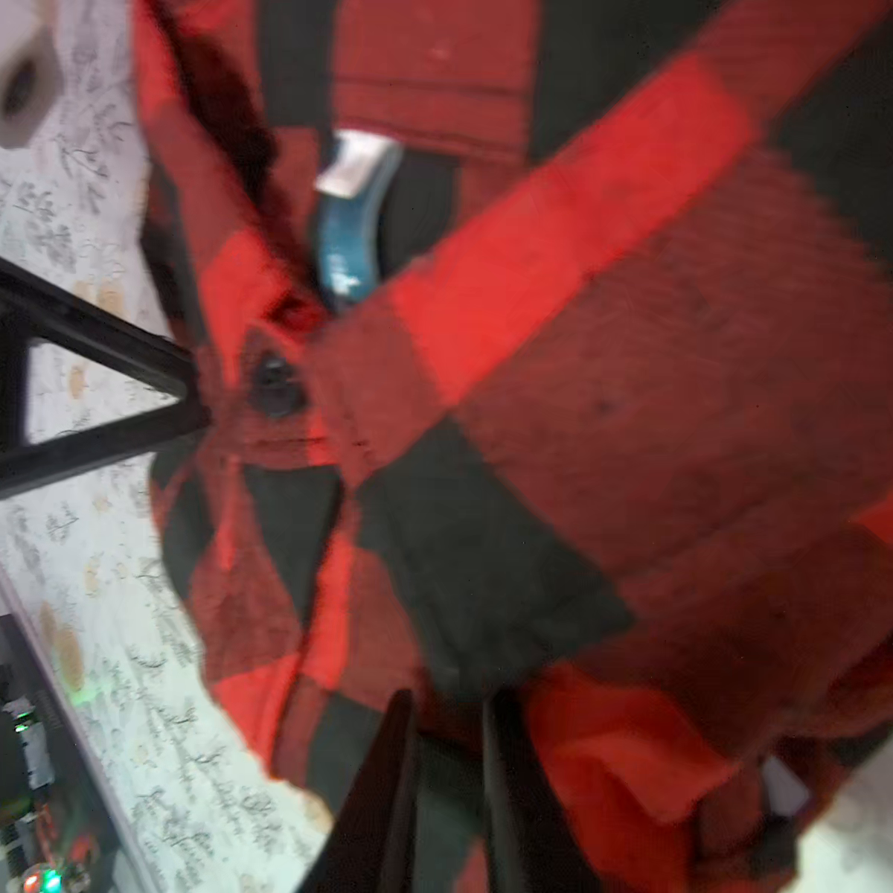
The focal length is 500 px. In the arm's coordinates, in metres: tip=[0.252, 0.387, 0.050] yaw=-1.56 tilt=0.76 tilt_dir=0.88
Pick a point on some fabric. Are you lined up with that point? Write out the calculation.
Fabric: pixel (719, 454)
Going straight down, the gripper lands at: (446, 721)
Gap right in the image: about 0.048 m
Gap up in the image: about 0.048 m
Image right, in the arm's axes = (cos(yaw), sin(yaw)) = (cos(-1.56), sin(-1.56)) = (0.011, -1.000)
Image up, in the arm's axes = (-sin(yaw), cos(yaw)) = (1.000, 0.011)
Move = gap right * image right + gap up * image up = 0.048 * (0.011, -1.000) + 0.048 * (1.000, 0.011) = (0.049, -0.047) m
Target = tip + move = (0.252, 0.387) + (0.049, -0.047) = (0.301, 0.340) m
Distance to move = sqrt(0.049^2 + (-0.047)^2) = 0.068 m
Lined up (within 0.02 m)? 0.068 >= 0.02, so no
